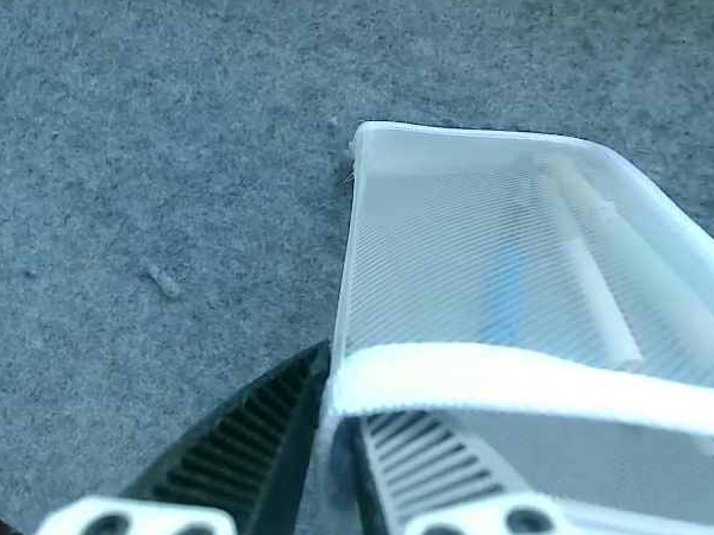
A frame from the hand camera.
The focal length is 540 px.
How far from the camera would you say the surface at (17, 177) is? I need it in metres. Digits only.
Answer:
0.310
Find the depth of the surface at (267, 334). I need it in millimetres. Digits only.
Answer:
274
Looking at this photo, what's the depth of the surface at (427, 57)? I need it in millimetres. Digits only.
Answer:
290
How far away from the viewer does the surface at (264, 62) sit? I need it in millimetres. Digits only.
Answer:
302
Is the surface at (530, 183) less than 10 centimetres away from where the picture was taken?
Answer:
No
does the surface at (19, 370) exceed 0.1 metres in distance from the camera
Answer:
Yes
